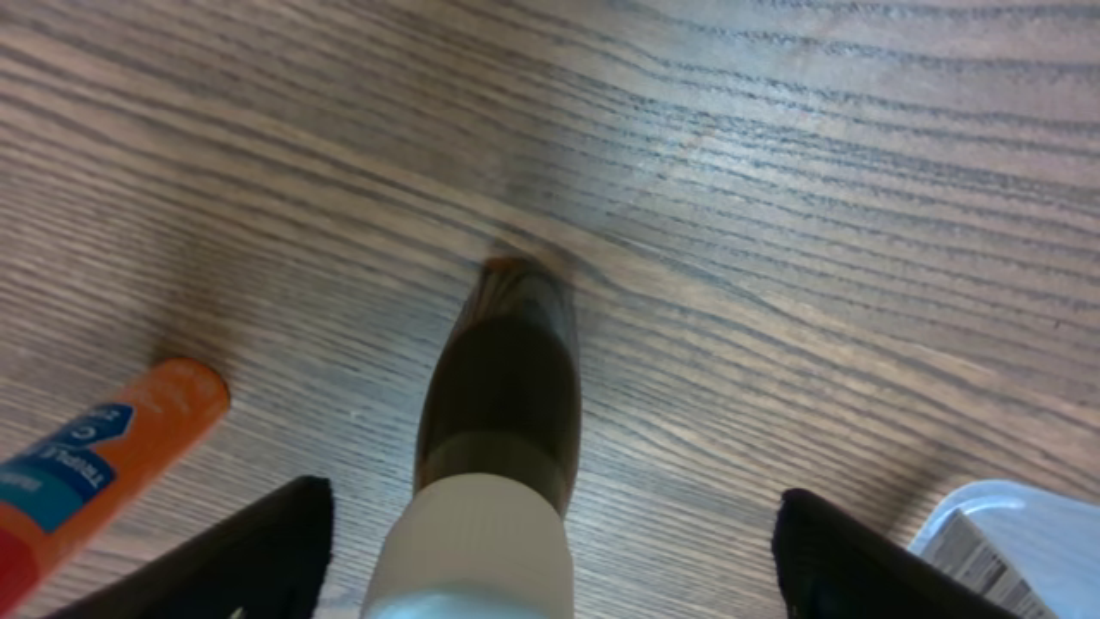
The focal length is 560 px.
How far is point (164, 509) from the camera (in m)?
0.203
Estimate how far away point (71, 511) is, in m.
0.128
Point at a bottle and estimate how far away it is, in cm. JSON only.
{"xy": [475, 561], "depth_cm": 7.0}
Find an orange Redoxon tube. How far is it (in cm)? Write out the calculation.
Pixel: (74, 478)
Edges: (53, 433), (121, 508)
Apparent size = √((121 - 53)² + (508 - 433)²) = 101 px
Real size ≈ 2.6 cm
Depth = focal length × real size / apparent size = 560 × 2.6 / 101 = 14.4 cm
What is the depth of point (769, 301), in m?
0.172
